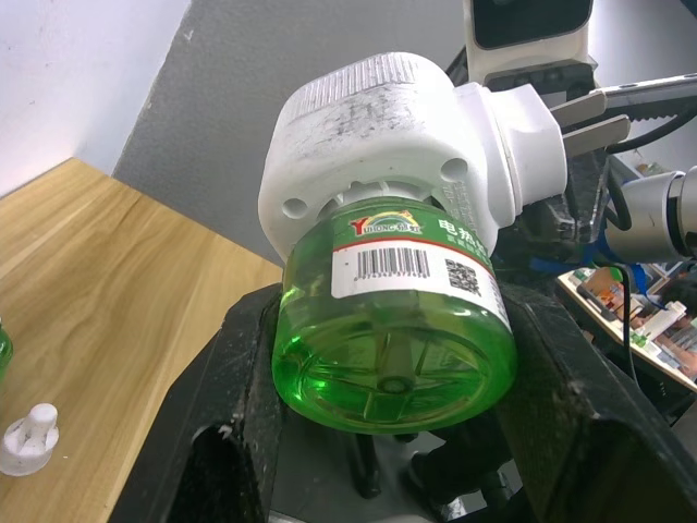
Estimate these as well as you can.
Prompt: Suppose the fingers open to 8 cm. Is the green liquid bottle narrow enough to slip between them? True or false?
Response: True.

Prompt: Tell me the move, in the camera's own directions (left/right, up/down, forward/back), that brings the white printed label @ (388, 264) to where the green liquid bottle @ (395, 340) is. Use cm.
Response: 0.1 right / 1.1 down / 0.1 back

